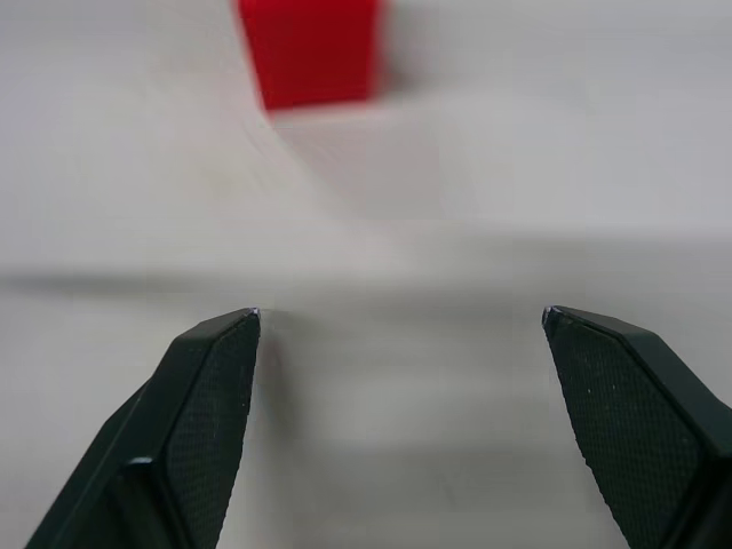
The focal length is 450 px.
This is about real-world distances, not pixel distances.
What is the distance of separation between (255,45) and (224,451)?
81 millimetres

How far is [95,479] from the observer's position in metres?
0.056

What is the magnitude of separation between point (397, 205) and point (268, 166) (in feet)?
0.112

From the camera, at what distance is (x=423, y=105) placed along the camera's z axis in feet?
0.400

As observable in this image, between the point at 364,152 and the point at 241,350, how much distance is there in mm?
60

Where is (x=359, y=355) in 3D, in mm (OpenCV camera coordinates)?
(0, 19, 103)

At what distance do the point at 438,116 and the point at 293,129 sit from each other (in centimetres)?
3.9

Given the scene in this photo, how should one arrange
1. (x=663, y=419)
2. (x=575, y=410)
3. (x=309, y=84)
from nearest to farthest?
(x=663, y=419), (x=575, y=410), (x=309, y=84)

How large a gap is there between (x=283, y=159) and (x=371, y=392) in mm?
62

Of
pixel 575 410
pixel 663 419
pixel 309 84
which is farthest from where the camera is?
pixel 309 84

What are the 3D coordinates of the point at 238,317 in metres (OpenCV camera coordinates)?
(-0.025, 0.009, 0.092)

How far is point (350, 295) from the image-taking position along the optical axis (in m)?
0.106

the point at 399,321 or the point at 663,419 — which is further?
the point at 399,321

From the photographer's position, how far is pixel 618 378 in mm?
73

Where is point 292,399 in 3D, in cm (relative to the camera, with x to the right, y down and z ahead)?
(-1.5, 2.8, 10.0)

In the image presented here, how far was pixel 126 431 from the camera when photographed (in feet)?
0.197

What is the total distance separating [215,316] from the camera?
0.103m

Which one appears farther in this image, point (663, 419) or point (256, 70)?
point (256, 70)

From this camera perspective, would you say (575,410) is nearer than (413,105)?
Yes

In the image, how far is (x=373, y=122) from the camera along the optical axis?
120 millimetres

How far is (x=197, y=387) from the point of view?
67mm

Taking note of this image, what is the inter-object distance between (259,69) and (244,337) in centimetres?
6.2

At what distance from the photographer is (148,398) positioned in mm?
64
